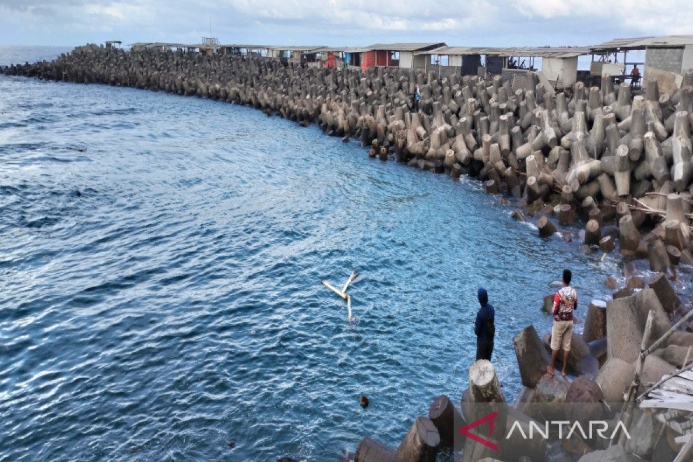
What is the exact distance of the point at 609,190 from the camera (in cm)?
2106

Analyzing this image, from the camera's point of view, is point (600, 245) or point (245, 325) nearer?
point (245, 325)

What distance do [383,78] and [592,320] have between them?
39.3 m

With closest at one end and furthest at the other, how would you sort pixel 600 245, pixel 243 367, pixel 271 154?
pixel 243 367
pixel 600 245
pixel 271 154

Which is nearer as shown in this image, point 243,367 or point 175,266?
point 243,367

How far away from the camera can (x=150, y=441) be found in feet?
35.7

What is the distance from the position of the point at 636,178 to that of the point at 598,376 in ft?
42.9

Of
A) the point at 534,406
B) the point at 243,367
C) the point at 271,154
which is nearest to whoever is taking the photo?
the point at 534,406

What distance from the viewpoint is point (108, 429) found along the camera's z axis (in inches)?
444

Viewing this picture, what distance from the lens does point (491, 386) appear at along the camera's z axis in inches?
355

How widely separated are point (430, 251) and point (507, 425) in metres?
11.6

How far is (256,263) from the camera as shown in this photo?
19771 millimetres

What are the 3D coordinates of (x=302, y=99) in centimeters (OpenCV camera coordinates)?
(-378, -1140, 4928)

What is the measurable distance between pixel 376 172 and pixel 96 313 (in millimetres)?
18759

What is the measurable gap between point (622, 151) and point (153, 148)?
30.1 m

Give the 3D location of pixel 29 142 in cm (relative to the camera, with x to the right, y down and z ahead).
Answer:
(-2251, -629, 4047)

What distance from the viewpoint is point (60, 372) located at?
13419 millimetres

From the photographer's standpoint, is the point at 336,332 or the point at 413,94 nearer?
the point at 336,332

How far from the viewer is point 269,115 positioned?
53255mm

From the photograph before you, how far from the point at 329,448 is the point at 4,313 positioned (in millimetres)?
11168

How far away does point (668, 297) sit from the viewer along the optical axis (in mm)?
13325

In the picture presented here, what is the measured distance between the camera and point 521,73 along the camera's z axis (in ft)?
134

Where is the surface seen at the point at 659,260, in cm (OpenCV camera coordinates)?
(921, 86, 1675)
